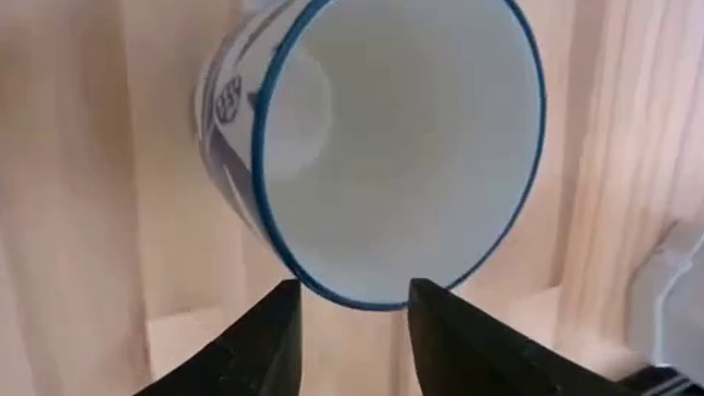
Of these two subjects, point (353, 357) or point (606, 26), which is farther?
point (606, 26)

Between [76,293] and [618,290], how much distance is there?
381 millimetres

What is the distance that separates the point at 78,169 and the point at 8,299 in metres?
0.055

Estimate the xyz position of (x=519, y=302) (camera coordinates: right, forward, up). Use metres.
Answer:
(0.111, 0.328, -0.070)

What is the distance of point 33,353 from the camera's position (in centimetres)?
17.5

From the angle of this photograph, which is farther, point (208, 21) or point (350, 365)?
point (350, 365)

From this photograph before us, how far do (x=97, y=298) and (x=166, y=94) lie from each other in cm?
8.5

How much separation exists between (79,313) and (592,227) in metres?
0.325

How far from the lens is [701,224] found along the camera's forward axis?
1.418 feet

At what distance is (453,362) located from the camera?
0.263ft

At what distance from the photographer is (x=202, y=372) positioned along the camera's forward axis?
0.061 metres

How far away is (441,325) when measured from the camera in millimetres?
84

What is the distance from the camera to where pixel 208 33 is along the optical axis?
184 millimetres

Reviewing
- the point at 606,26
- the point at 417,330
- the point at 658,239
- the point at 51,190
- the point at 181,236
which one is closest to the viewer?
the point at 417,330

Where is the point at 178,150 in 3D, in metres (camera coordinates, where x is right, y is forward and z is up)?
(-0.069, 0.188, 0.019)

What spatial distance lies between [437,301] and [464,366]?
17 millimetres

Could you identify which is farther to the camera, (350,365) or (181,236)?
(350,365)

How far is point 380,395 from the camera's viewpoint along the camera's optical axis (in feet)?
0.922

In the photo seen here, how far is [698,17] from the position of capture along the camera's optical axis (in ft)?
1.159

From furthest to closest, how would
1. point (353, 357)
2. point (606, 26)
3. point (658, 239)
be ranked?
point (658, 239), point (606, 26), point (353, 357)

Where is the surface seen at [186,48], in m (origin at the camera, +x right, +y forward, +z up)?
(-0.064, 0.181, 0.057)

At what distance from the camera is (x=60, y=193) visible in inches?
6.64

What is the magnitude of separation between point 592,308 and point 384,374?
0.630ft
